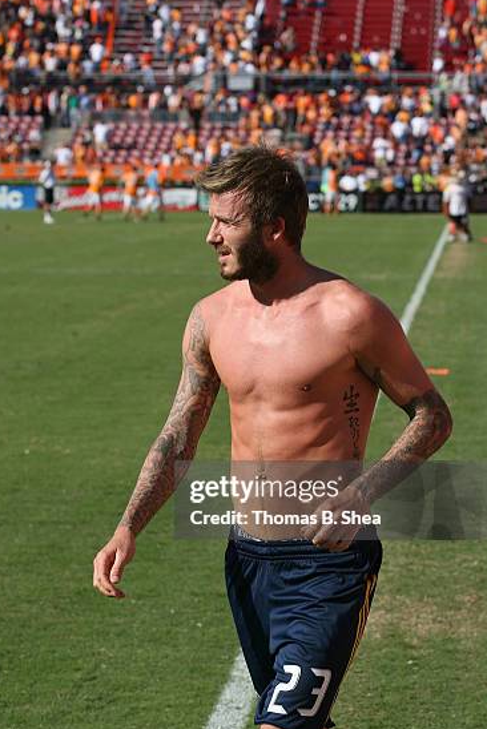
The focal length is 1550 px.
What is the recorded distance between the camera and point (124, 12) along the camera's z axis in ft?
230

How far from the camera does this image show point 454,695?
6394 mm

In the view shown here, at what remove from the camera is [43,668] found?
22.1ft

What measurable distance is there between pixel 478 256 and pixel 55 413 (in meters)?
20.7

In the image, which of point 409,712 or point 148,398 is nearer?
point 409,712

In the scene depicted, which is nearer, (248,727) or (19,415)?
(248,727)

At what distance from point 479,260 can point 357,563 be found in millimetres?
27685

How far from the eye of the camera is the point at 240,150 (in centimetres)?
452

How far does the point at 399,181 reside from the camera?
51.6 m

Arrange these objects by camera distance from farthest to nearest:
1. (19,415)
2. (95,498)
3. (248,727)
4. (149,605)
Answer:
1. (19,415)
2. (95,498)
3. (149,605)
4. (248,727)

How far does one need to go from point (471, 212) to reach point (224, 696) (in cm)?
4684

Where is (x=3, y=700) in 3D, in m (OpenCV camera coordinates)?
(-0.98, 1.36, 6.31)

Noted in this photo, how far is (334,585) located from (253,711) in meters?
1.98

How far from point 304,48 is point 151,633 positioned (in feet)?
204

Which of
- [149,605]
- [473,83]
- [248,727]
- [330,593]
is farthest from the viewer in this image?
[473,83]

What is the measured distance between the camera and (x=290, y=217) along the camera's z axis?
447cm

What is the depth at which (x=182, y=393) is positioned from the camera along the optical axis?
4.93 meters

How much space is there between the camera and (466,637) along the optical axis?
717 cm

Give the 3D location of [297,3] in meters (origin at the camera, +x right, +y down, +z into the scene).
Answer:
(2.44, -16.35, 70.39)

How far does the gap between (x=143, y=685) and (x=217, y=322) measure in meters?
2.34

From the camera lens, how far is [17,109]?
62.2m

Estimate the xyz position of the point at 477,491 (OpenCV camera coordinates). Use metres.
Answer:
(1.38, 0.75, 9.21)

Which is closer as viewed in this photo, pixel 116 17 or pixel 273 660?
pixel 273 660
